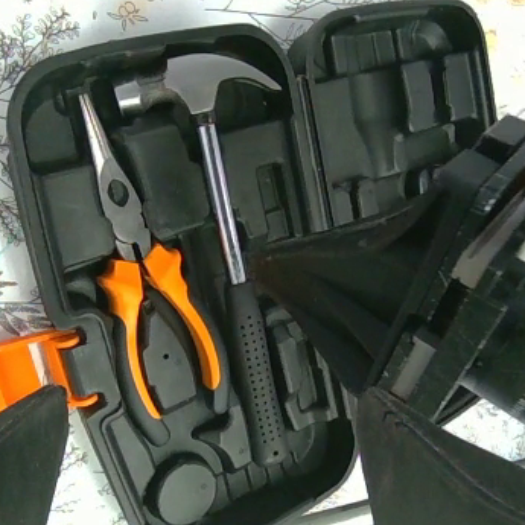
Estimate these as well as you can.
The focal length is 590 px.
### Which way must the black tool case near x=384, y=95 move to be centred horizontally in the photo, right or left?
Left

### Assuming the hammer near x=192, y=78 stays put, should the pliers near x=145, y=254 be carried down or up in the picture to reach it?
Up

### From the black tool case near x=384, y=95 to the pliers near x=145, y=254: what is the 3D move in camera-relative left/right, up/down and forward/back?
Left by 5.1 in, then down by 4.0 in, then back by 2.9 in

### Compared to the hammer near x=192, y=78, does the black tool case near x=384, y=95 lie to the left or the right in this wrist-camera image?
Right

